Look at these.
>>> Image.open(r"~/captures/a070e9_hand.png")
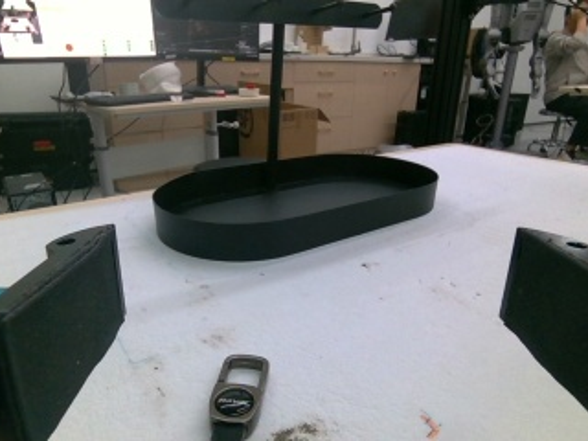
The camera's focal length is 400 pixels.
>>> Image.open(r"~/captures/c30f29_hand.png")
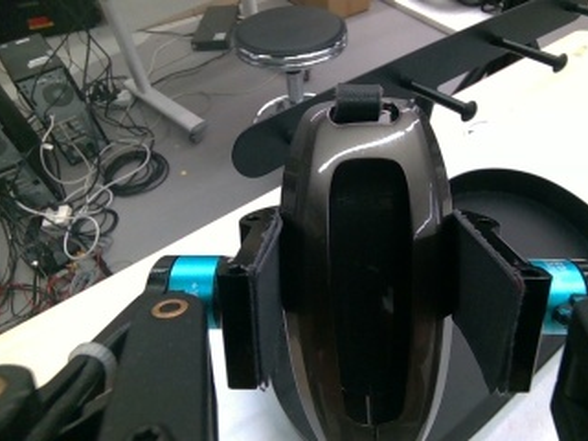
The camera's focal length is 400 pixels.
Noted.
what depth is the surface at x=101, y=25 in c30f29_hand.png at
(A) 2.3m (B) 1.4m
A
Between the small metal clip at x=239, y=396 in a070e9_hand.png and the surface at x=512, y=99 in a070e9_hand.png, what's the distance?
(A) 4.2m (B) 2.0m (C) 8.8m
A
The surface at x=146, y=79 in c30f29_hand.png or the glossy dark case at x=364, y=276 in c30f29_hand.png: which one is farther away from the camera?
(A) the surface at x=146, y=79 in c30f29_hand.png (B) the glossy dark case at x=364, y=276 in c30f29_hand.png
A
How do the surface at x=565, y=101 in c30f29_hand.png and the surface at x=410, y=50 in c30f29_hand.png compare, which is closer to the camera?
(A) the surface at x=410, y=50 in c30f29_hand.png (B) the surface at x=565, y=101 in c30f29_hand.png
B
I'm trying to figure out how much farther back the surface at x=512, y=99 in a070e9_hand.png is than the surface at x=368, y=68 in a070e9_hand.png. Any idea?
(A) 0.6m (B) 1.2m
A
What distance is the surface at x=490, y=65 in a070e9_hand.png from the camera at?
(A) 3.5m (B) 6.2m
A
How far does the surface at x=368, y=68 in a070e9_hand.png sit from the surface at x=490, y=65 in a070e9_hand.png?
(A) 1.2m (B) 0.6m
A
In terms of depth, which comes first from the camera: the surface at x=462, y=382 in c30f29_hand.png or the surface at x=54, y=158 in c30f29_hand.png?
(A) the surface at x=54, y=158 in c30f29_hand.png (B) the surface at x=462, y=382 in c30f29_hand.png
B
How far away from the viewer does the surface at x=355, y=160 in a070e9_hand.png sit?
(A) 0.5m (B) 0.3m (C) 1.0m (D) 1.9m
A
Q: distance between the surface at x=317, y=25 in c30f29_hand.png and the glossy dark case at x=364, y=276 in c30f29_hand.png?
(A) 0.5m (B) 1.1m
B
